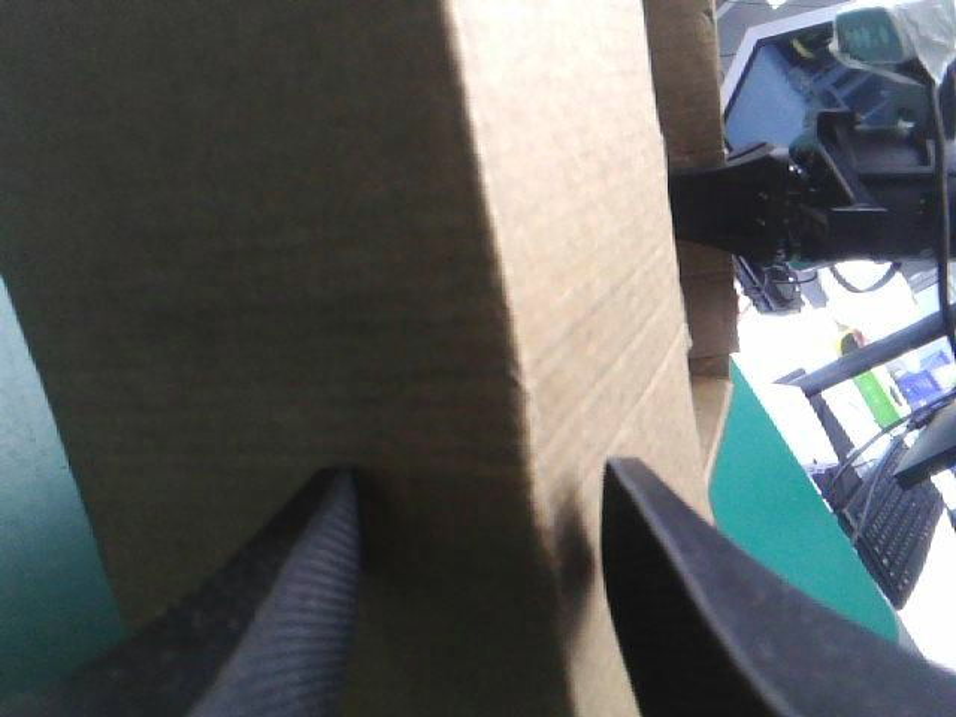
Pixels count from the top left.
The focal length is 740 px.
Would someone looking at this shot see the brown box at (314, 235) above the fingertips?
Yes.
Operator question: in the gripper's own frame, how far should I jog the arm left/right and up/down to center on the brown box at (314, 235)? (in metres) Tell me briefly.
It's 0.025 metres to the left and 0.045 metres up.
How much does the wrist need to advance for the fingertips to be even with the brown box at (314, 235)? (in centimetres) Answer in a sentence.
Moving straight along its axis, the tool tip reaches the level of the brown box at (314, 235) after 0.6 centimetres.
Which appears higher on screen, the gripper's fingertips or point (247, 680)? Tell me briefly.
The gripper's fingertips are higher in the image.
